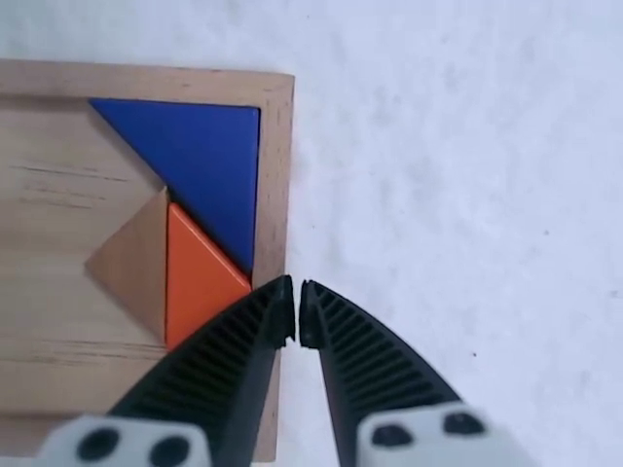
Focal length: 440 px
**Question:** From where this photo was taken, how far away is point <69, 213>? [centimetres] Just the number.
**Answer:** 13.7

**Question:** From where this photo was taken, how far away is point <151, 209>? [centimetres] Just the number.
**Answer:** 12.9

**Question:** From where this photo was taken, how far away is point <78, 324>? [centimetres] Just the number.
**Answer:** 14.2

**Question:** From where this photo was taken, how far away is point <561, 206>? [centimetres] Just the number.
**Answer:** 14.3

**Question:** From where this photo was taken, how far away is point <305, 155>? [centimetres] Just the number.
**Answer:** 13.9

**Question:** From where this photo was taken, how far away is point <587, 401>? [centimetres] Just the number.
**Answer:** 15.2

